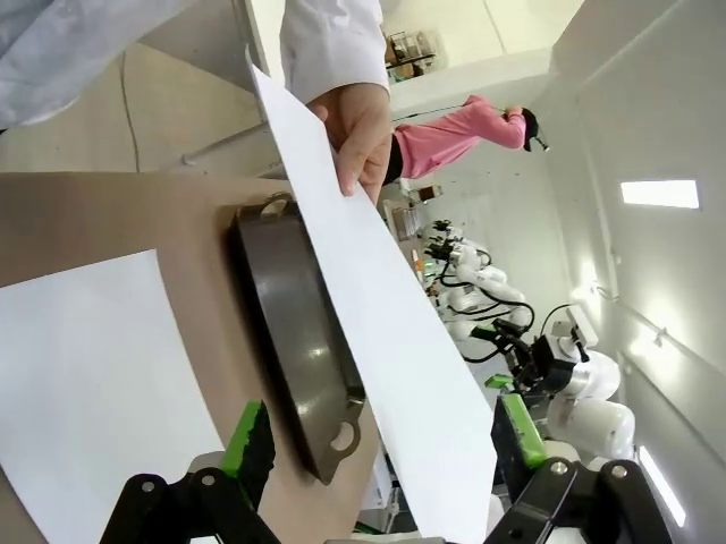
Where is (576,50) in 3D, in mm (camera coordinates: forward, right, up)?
(2581, 1710, 1794)

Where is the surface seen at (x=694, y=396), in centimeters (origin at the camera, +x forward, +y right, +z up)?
(206.9, 231.2, -82.9)

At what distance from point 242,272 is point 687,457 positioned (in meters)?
3.400

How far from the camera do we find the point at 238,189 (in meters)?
0.523

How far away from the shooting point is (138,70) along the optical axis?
63.17 inches

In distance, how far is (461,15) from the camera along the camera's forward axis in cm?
406.9

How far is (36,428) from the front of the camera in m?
0.183

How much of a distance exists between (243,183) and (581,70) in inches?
128.20

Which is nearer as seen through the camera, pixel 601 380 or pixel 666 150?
pixel 601 380

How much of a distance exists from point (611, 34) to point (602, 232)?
1.861m

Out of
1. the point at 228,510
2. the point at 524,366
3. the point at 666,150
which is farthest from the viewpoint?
the point at 666,150

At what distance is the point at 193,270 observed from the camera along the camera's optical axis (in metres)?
0.395

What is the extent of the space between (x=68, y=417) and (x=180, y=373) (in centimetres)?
13.2

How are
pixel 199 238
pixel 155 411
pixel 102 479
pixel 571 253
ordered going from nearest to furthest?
pixel 102 479 < pixel 155 411 < pixel 199 238 < pixel 571 253

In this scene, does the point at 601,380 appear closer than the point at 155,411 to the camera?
No

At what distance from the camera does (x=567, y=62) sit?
9.301 ft

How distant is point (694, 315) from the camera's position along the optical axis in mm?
2013

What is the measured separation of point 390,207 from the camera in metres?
2.047

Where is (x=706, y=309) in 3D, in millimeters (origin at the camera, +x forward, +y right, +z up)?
(1859, 2109, -204)

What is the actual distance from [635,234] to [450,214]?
232.5cm

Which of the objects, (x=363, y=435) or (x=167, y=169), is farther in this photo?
(x=167, y=169)

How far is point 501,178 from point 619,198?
185.3cm

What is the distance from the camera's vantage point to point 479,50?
13.560ft
